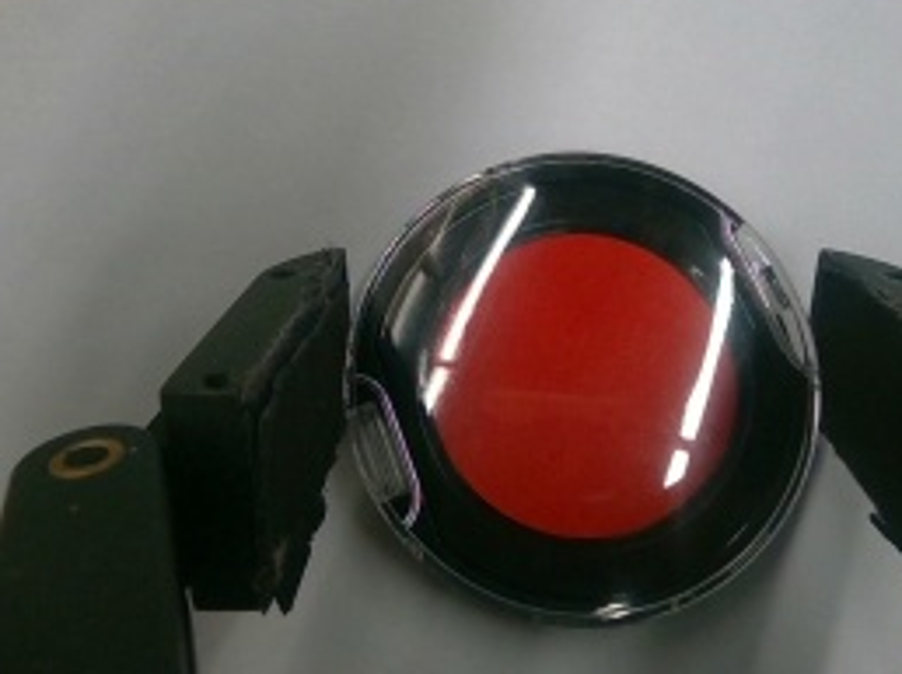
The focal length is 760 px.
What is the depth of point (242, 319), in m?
0.079
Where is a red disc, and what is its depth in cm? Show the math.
Pixel: (578, 399)
Endpoints: (466, 298), (704, 476)
Size in the image = √((704 − 466)² + (476 − 298)²) = 297 px
Actual size ≈ 3.4 cm
Depth = focal length × actual size / size in the image = 760 × 3.4 / 297 = 8.7 cm
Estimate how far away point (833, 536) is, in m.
0.105
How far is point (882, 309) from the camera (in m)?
0.082
